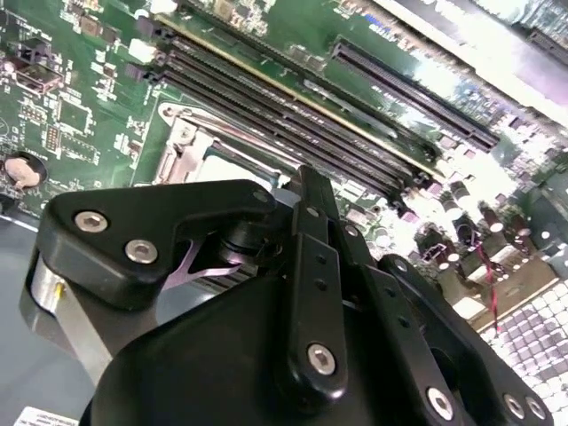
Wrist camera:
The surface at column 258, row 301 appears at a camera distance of 0.081 m.
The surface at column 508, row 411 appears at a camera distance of 0.078 m.
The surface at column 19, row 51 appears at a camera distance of 0.165 m.
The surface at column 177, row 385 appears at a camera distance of 0.056 m.
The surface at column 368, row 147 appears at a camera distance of 0.181 m.
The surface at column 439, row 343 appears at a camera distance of 0.102 m.
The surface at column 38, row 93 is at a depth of 0.179 m.
